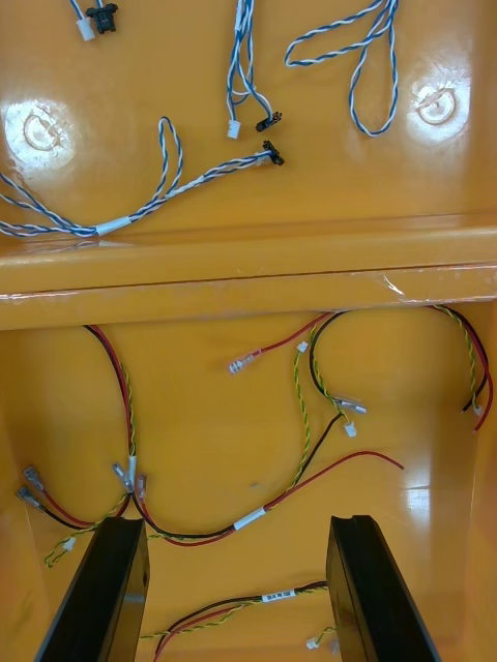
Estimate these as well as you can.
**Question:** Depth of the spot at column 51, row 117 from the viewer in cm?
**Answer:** 21.0 centimetres

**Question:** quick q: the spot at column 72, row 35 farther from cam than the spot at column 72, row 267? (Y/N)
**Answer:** Y

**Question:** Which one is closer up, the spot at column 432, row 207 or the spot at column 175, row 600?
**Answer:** The spot at column 432, row 207

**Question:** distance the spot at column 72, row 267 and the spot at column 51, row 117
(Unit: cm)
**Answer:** 9.9 centimetres

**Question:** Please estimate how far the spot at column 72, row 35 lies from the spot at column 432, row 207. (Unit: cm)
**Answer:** 20.6 centimetres

